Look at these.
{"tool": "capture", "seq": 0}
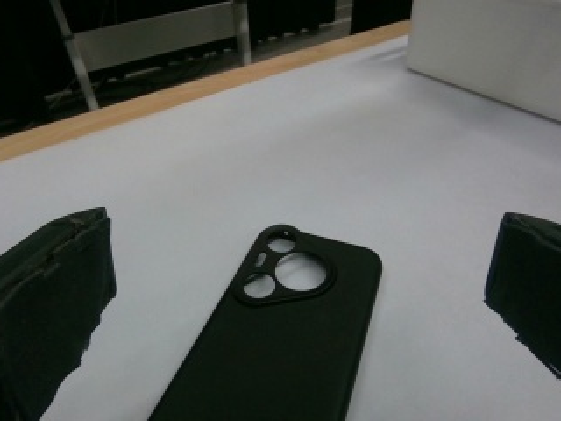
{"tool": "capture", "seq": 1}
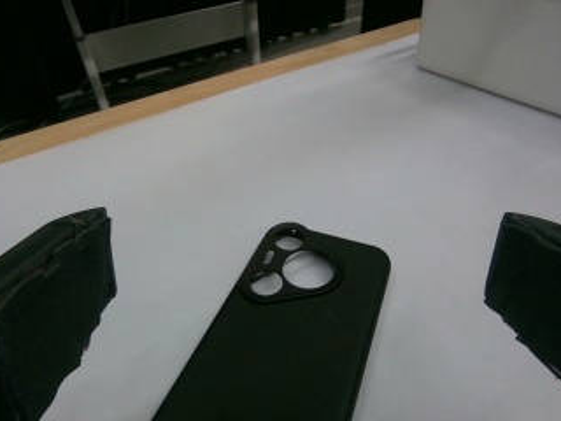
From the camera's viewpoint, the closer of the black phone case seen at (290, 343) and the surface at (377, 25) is the black phone case seen at (290, 343).
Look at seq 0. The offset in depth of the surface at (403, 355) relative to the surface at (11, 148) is -191 mm.
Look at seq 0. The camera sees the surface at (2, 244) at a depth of 250 mm.
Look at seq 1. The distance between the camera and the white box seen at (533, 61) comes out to 347 mm.
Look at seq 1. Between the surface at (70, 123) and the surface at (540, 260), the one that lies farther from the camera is the surface at (70, 123).
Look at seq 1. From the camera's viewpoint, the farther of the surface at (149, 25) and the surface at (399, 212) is the surface at (149, 25).
